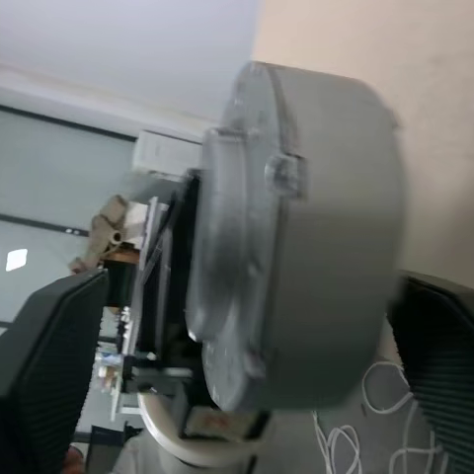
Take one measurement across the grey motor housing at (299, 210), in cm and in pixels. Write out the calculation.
True span ≈ 6.8 cm
Edge pixels: (280, 408), (314, 72)
Apparent span = √((314 − 280)² + (408 − 72)²) = 338 px
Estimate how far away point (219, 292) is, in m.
0.080
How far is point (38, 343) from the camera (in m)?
0.063
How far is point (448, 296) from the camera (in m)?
0.072
